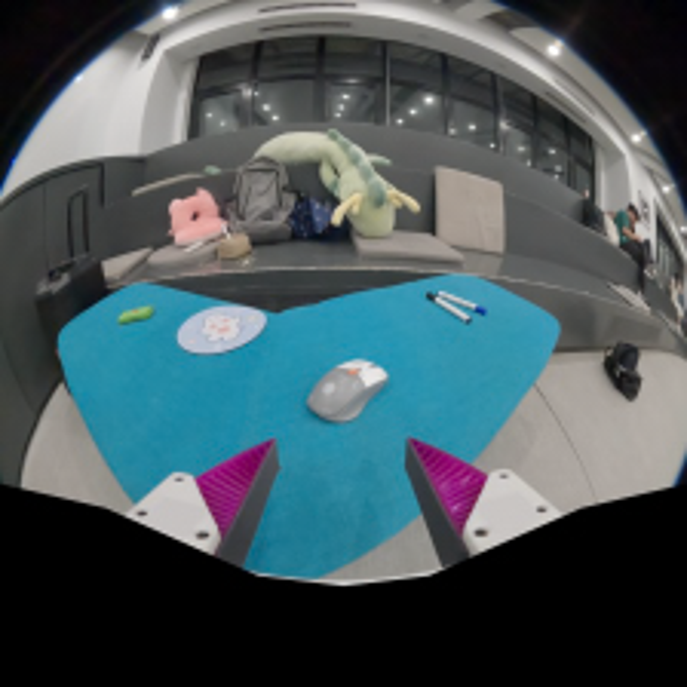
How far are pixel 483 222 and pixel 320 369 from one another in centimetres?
140.7

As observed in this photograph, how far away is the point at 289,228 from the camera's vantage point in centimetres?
118.5

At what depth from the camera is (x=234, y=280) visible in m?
0.88

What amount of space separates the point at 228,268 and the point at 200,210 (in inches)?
23.30

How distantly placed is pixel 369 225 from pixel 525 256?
47.65 inches

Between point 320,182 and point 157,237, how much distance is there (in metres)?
1.01

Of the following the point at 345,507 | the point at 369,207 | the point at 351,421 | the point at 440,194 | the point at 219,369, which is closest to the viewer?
the point at 345,507

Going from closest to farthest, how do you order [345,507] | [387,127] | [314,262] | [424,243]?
1. [345,507]
2. [314,262]
3. [424,243]
4. [387,127]

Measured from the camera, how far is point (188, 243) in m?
1.05

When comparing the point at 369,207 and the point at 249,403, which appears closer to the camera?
the point at 249,403

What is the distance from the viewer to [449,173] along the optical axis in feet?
3.88

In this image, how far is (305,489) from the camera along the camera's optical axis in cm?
25.6

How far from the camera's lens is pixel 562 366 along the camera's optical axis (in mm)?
1159

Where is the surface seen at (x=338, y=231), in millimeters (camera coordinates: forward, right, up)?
(1320, -26, 579)

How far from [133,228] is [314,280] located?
133.4 cm

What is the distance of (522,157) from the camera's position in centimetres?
220.7

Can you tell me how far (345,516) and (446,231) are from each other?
143.6 centimetres

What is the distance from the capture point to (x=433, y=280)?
826 millimetres

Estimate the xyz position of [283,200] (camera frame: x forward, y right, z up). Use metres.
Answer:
(1.135, -0.288, 0.677)

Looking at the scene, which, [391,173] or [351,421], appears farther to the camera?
[391,173]

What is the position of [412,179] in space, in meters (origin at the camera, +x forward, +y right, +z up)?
(1.227, 0.372, 0.884)

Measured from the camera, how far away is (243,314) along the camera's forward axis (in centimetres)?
57.8

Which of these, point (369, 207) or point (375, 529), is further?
point (369, 207)
